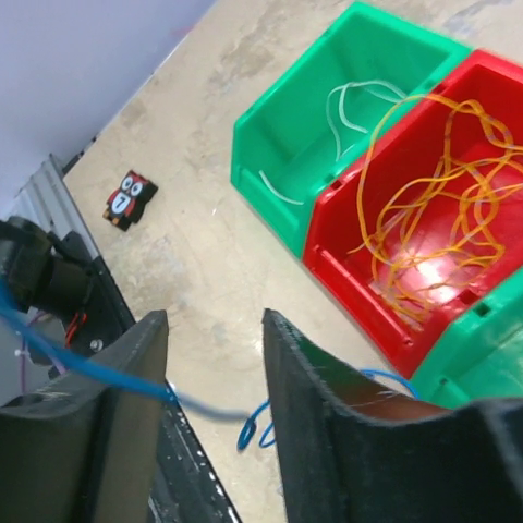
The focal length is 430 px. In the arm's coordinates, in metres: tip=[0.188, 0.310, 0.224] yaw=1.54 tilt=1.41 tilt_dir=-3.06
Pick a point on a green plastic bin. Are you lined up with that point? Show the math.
Green plastic bin: at (498, 351)
Spot straight below the gripper: (374, 411)
Gap right in the picture ≈ 0.084 m
Gap up in the picture ≈ 0.029 m
Picture right, in the arm's axes = (cos(yaw), sin(yaw)) = (cos(1.54), sin(1.54)) = (0.031, 1.000)
Picture up, in the arm's axes = (-sin(yaw), cos(yaw)) = (-1.000, 0.031)
Move = gap right · picture right + gap up · picture up = 0.084 · (0.031, 1.000) + 0.029 · (-1.000, 0.031) = (-0.026, 0.085) m
Goal = tip + move = (0.188, 0.310) + (-0.026, 0.085) = (0.162, 0.395) m
Length of the move = √((-0.026)² + 0.085²) = 0.089 m
Lined up (within 0.02 m)? 0.089 ≥ 0.02, so no
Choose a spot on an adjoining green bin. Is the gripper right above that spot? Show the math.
Adjoining green bin: at (282, 136)
Spot straight below the gripper: (374, 411)
Gap right in the picture ≈ -0.030 m
Gap up in the picture ≈ 0.241 m
Picture right, in the arm's axes = (cos(yaw), sin(yaw)) = (cos(1.54), sin(1.54)) = (0.031, 1.000)
Picture up, in the arm's axes = (-sin(yaw), cos(yaw)) = (-1.000, 0.031)
Move = gap right · picture right + gap up · picture up = -0.030 · (0.031, 1.000) + 0.241 · (-1.000, 0.031) = (-0.242, -0.023) m
Goal = tip + move = (0.188, 0.310) + (-0.242, -0.023) = (-0.054, 0.287) m
Length of the move = √((-0.242)² + (-0.023)²) = 0.243 m
Lined up (within 0.02 m)? 0.243 ≥ 0.02, so no
